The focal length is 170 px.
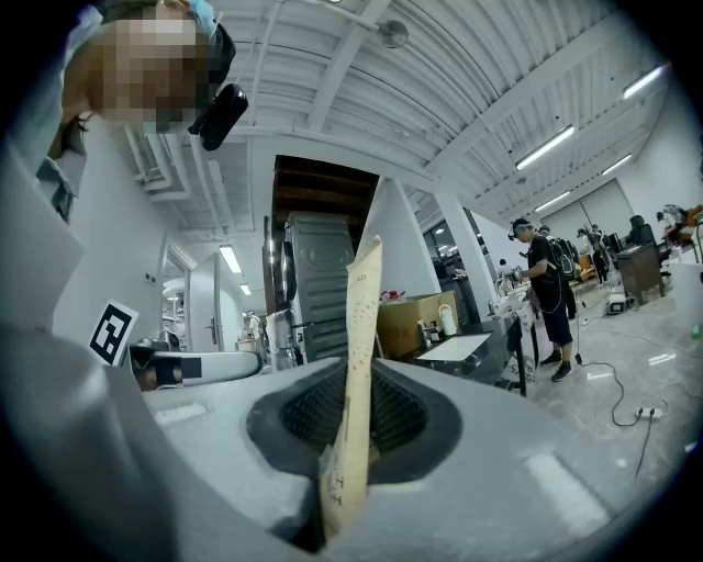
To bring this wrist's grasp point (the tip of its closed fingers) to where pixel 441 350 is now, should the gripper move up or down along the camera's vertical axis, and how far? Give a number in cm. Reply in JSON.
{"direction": "down", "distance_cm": 36.5}

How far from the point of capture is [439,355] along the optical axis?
0.769 metres

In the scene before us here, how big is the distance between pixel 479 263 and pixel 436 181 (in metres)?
1.335

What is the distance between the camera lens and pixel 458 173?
2334mm

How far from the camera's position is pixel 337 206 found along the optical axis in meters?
2.117

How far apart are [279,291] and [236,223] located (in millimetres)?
1204

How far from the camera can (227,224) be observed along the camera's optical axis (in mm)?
1934

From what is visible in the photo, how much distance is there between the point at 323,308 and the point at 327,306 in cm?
3.5

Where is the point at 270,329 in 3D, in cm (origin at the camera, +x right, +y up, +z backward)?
(-99.3, -63.0, -177.4)

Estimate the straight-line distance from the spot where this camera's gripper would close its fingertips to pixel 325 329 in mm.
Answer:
986

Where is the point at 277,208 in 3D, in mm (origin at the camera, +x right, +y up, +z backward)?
(-918, 806, -1766)

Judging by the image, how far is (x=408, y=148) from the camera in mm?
1785

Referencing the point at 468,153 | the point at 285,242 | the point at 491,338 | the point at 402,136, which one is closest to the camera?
the point at 491,338

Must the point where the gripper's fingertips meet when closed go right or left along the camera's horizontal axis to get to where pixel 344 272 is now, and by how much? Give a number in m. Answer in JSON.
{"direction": "left", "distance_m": 0.075}

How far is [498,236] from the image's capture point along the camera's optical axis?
15.595 ft

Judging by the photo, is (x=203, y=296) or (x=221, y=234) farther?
(x=221, y=234)

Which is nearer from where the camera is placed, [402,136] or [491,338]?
[491,338]

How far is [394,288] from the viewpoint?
213.7 cm

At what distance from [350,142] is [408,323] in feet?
5.786

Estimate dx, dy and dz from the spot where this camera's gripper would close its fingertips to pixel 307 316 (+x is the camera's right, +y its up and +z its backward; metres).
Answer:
(-0.296, -0.201, -0.895)

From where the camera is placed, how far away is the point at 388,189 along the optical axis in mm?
2089

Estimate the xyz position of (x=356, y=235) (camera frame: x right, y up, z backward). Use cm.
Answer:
(1.8, 64.4, -255.4)

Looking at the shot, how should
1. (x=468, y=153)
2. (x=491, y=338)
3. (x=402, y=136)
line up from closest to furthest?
(x=491, y=338), (x=402, y=136), (x=468, y=153)

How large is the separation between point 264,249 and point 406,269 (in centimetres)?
222.8

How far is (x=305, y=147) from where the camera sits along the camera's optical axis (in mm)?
1291

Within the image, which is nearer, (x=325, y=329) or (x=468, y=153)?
(x=325, y=329)

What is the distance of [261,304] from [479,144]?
6649 mm
